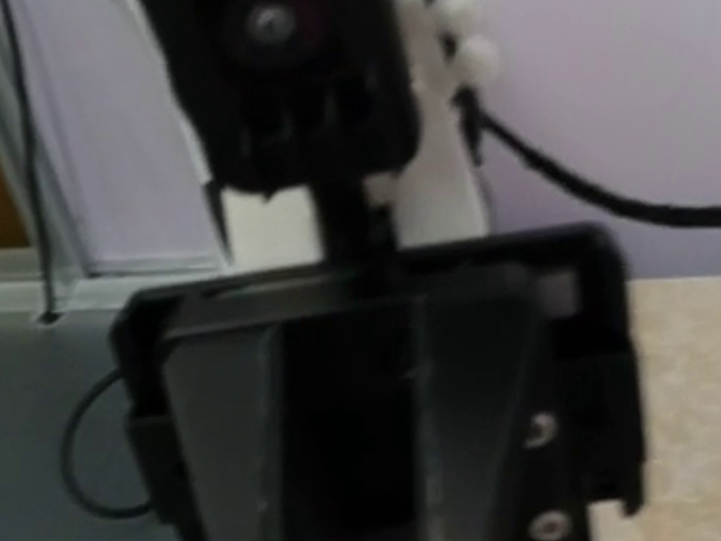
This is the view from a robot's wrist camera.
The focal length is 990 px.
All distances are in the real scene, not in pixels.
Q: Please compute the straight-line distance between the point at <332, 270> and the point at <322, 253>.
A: 0.6cm
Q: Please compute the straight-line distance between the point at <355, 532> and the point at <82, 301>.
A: 62.3cm
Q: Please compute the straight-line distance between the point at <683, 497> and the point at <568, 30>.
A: 30.6cm
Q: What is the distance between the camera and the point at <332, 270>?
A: 18.8cm
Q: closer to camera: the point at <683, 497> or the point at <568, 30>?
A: the point at <683, 497>
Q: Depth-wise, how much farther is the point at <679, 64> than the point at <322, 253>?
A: 44.5cm
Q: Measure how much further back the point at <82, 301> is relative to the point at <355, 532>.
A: 58.3cm
